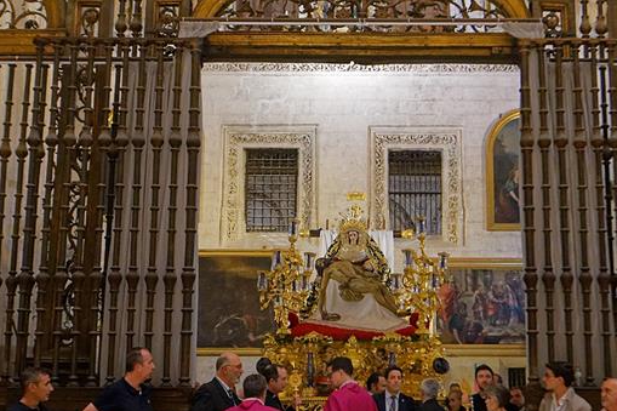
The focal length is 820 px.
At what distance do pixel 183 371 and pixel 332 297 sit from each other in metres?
3.59

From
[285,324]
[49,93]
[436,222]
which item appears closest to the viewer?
[49,93]

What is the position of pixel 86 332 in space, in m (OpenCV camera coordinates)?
(-1.94, 1.12, 7.31)

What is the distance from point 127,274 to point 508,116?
9866 mm

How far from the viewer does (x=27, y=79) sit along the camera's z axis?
26.0 ft

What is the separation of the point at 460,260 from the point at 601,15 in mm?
7114

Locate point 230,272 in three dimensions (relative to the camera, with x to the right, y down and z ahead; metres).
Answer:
(-1.38, 1.20, 14.78)

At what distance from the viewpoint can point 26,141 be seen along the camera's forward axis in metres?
7.73

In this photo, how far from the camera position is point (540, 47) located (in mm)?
7799

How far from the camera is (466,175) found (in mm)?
15325

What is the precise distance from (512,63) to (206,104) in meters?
8.79

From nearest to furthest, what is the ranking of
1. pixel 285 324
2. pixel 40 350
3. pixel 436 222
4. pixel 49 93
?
pixel 40 350
pixel 49 93
pixel 285 324
pixel 436 222

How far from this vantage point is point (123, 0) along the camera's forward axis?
8492 millimetres

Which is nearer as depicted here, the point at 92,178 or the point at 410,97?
the point at 92,178

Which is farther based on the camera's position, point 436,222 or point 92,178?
point 436,222

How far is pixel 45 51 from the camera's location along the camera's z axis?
8280 millimetres

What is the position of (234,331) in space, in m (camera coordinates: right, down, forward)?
(-1.29, 2.21, 14.43)

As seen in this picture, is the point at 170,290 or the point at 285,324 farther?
the point at 285,324

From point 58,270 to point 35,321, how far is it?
663 millimetres

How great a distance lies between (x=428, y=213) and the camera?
15.3m

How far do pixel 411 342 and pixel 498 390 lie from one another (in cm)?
356

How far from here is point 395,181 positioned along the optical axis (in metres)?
15.6

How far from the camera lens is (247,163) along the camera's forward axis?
15810mm
